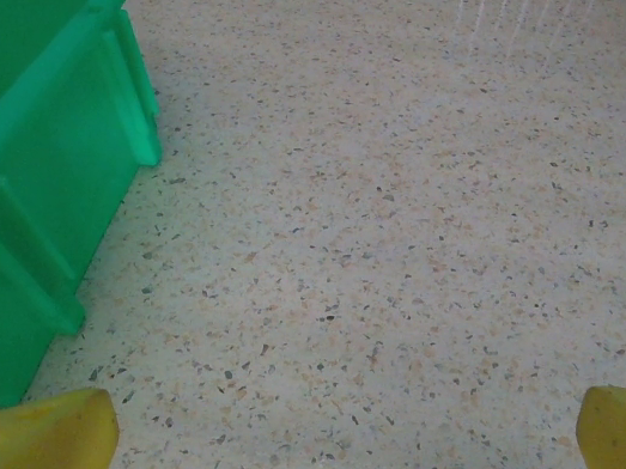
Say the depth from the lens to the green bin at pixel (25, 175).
Roughly 14.6 cm.
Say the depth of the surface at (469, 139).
Roughly 24.7 cm.
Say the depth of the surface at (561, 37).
Roughly 31.0 cm.
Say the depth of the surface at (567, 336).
Roughly 17.7 cm.
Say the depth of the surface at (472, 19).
Roughly 32.4 cm.
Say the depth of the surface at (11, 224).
Roughly 13.7 cm.
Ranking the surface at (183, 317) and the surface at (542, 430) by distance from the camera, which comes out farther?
Probably the surface at (183, 317).
